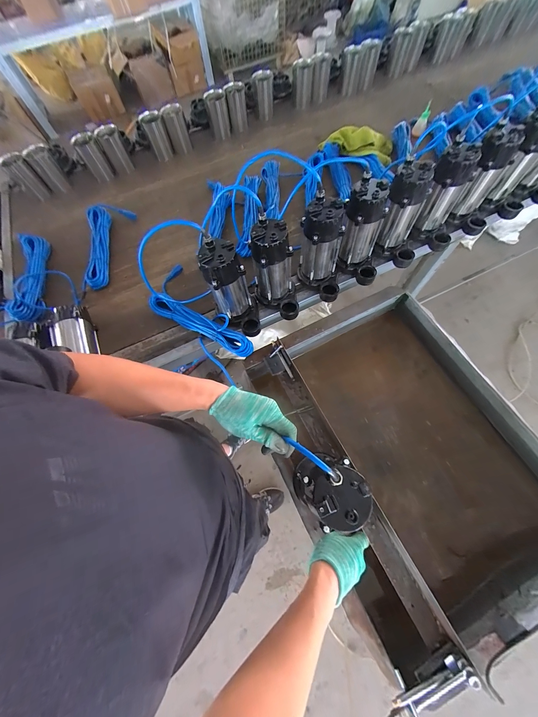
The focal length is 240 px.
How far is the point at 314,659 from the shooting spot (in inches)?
12.13

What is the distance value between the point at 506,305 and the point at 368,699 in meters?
2.161

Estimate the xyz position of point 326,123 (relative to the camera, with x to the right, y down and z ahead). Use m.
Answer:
(0.279, -1.151, 1.184)

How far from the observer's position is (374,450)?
0.756 metres

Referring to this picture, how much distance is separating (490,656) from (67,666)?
27.78 inches

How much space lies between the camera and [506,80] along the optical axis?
113.5 centimetres

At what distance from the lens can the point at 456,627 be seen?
0.495 meters

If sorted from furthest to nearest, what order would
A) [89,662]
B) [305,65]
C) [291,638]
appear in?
[305,65] > [291,638] > [89,662]

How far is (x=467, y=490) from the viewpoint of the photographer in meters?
0.717

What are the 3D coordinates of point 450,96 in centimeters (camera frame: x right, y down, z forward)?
(89.3, -128.7, 119.0)

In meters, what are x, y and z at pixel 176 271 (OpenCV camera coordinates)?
(-0.323, -0.302, 0.842)

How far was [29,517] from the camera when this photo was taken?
0.161m

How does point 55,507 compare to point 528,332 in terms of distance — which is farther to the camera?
point 528,332

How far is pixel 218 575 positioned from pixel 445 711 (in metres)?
1.572

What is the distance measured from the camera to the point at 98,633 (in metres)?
0.156

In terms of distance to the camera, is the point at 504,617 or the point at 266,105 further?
the point at 266,105

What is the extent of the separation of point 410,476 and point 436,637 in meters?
0.330

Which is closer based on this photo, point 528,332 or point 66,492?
point 66,492

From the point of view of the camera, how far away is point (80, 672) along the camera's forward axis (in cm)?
14.0

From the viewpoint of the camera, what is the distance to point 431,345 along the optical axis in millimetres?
776

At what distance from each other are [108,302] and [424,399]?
3.650ft

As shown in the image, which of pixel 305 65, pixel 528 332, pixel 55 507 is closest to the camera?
pixel 55 507

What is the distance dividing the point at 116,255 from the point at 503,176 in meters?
1.420
